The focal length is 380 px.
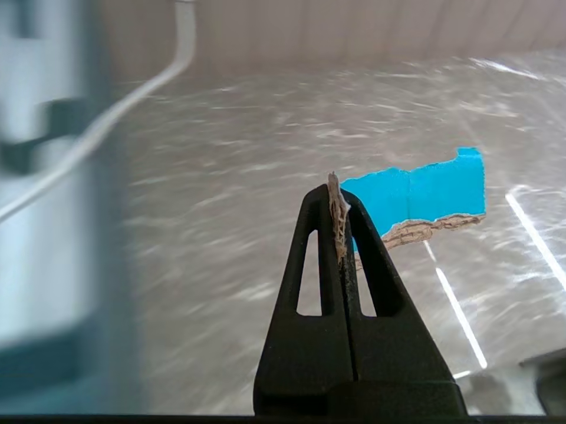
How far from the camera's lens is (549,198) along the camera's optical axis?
0.51 m

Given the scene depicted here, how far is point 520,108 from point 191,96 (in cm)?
53.0

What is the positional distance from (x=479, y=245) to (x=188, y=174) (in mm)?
373

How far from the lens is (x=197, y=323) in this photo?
38.3cm

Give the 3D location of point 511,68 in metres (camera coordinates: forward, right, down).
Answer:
(0.681, 0.415, -0.261)

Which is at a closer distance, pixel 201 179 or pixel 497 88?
pixel 201 179

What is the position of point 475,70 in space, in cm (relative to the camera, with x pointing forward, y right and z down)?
(67.0, 34.2, -25.2)

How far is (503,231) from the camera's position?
1.559 ft

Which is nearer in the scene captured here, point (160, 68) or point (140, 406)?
point (140, 406)

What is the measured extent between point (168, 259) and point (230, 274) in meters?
0.07

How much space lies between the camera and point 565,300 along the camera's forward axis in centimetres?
42.7

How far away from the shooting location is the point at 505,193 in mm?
510

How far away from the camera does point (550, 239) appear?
1.553 feet

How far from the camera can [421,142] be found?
1.823ft

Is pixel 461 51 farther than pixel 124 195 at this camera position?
Yes

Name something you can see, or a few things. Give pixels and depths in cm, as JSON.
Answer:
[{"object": "grey marble counter", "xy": [214, 224], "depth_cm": 45.1}]

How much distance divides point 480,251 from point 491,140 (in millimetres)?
209

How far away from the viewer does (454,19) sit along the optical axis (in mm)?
615
